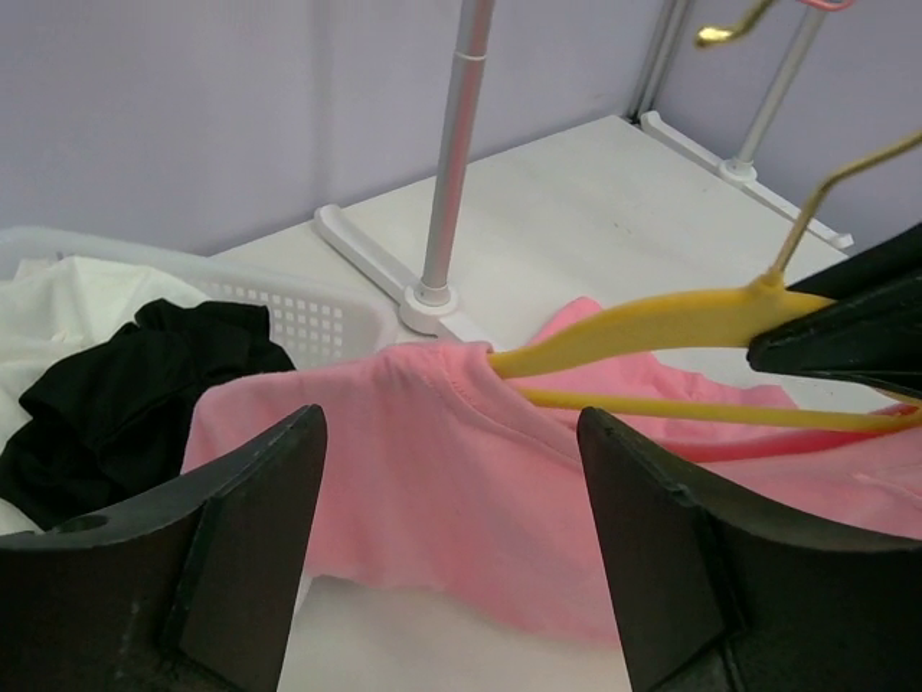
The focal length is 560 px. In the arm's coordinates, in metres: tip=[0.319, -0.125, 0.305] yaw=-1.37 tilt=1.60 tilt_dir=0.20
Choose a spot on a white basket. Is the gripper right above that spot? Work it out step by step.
White basket: at (324, 325)
Where the gripper would land: (420, 677)
Error right in the image ≈ -0.093 m
Error up in the image ≈ 0.238 m
Image right, in the arm's axes = (cos(yaw), sin(yaw)) = (cos(-1.37), sin(-1.37)) = (0.199, -0.980)
Image up, in the arm's axes = (-sin(yaw), cos(yaw)) = (0.980, 0.199)
Move = error right · image right + error up · image up = -0.093 · (0.199, -0.980) + 0.238 · (0.980, 0.199) = (0.215, 0.139) m
New position = tip + move = (0.319, -0.125) + (0.215, 0.139) = (0.534, 0.014) m
Distance to move = √(0.215² + 0.139²) = 0.256 m
Lined up (within 0.02 m)? 0.256 ≥ 0.02, so no
